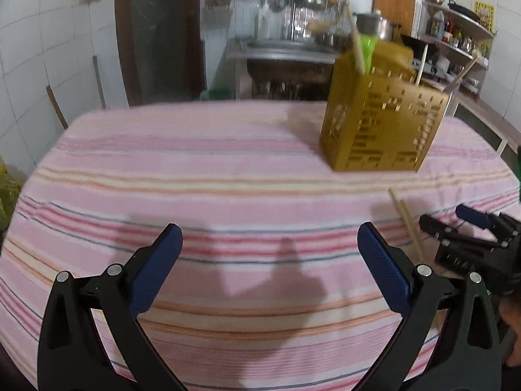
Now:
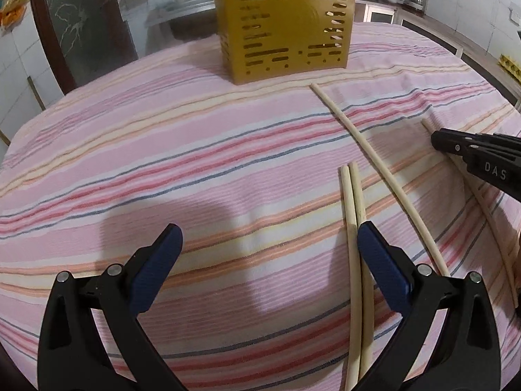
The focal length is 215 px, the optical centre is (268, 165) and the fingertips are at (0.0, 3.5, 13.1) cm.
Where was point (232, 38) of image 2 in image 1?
[346, 134]
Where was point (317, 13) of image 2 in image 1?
[413, 126]
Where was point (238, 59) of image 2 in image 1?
[344, 153]
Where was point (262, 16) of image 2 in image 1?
[376, 121]
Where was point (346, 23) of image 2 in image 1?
[430, 136]
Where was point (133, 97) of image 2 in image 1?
[236, 148]
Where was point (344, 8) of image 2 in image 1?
[432, 124]
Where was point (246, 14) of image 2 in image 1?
[365, 117]
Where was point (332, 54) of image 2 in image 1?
[411, 160]
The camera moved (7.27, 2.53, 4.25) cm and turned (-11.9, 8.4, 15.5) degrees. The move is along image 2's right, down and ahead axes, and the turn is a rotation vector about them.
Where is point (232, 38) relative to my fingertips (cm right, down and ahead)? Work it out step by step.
Match in image 1: (346, 134)
Lens distortion: too large to triangulate
Depth by eye ≈ 18.3 cm
Right of the camera ≈ -3.5 cm
Down from the camera ≈ -12.5 cm
Offset = (right, down, depth) - fingertips = (-3.5, -12.5, 18.3) - (0.0, 3.5, 13.1) = (-3.5, -16.0, 5.2) cm
Would the fingertips close on that exact spot? no
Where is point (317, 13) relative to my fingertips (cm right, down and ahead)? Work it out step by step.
Match in image 1: (413, 126)
Lens distortion: too large to triangulate
Depth by eye ≈ 18.5 cm
Right of the camera ≈ 5.3 cm
Down from the camera ≈ -16.5 cm
Offset = (right, down, depth) - fingertips = (5.3, -16.5, 18.5) - (0.0, 3.5, 13.1) = (5.3, -20.0, 5.4) cm
Would the fingertips close on that exact spot? no
